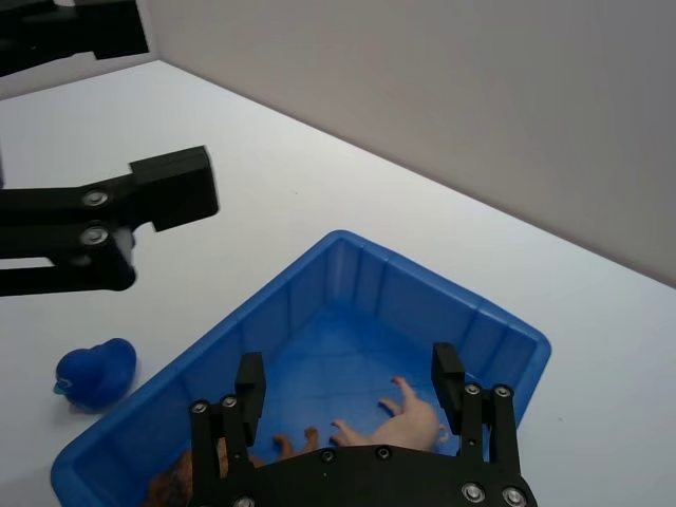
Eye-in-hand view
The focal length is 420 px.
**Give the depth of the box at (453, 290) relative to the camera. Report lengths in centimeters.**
It's roughly 29.9 cm from the lens.

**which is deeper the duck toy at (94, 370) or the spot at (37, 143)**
I think the spot at (37, 143).

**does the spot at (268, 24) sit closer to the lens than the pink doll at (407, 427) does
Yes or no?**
No

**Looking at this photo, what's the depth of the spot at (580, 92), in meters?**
0.390 m from the camera.

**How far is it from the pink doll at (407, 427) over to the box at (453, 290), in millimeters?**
About 99 mm, straight-line.

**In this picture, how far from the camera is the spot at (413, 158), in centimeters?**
54.7 cm from the camera.

